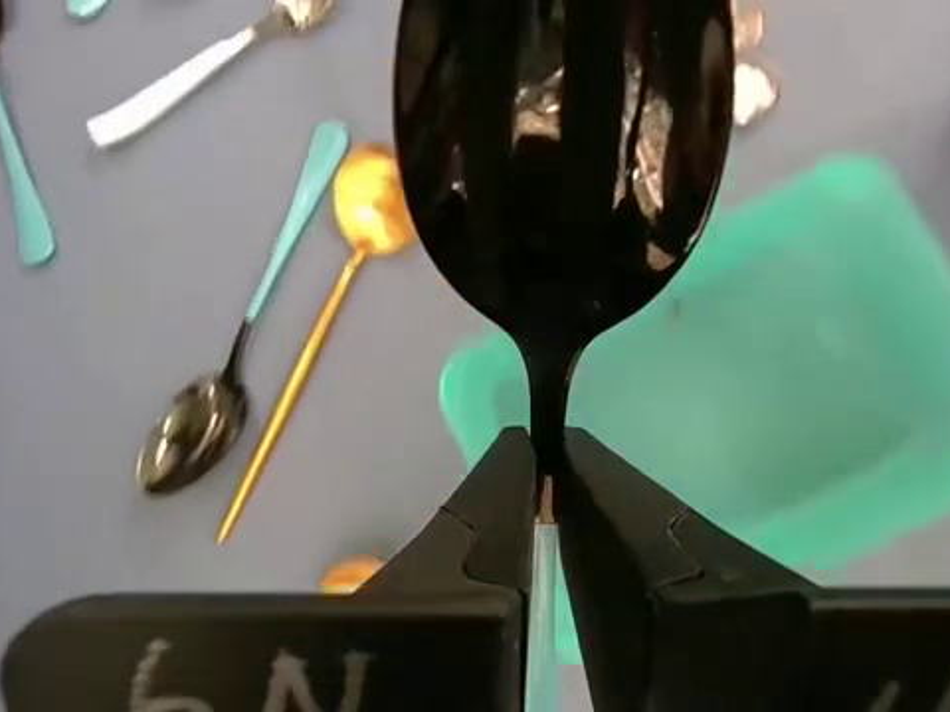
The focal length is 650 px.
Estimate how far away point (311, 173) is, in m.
0.330
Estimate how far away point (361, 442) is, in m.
0.312
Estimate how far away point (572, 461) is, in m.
0.090
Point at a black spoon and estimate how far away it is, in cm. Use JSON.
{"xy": [527, 76], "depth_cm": 8.3}
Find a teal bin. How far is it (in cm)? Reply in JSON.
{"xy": [808, 388], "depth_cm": 28.9}
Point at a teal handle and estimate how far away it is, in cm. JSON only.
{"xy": [329, 145], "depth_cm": 33.1}
